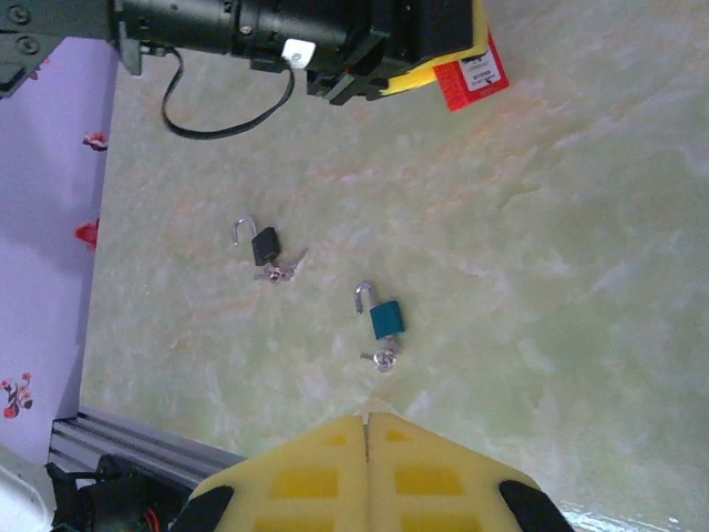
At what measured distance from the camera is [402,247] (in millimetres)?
336

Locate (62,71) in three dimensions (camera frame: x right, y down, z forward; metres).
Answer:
(-0.525, -0.347, 0.759)

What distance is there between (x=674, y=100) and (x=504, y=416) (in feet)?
0.682

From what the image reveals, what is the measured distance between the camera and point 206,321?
1.587 ft

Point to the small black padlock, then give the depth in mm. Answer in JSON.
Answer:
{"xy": [267, 245], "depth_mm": 416}

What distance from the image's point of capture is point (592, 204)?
0.257 metres

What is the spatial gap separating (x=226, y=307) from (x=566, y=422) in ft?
1.123

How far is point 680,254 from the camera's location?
8.94 inches

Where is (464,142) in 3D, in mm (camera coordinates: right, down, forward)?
(78, -91, 315)

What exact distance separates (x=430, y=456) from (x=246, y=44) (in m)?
0.211

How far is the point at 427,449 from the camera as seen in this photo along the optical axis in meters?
0.070

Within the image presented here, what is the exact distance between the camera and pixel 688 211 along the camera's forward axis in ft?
0.747

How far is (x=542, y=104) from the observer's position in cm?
28.3

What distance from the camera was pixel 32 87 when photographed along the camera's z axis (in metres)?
0.723

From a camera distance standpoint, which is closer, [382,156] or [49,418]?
[382,156]

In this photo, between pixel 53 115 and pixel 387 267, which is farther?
pixel 53 115

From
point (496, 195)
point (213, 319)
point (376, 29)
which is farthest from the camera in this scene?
point (213, 319)

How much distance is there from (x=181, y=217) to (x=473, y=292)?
0.403 meters
